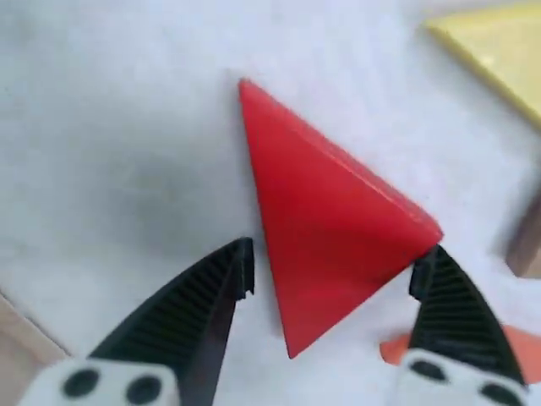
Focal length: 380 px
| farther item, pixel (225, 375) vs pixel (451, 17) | Pixel (225, 375) |
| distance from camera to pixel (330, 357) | 14 centimeters |
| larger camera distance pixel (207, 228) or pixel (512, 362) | Pixel (207, 228) |
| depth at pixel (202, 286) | 10 centimeters |
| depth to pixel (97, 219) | 11 centimeters |
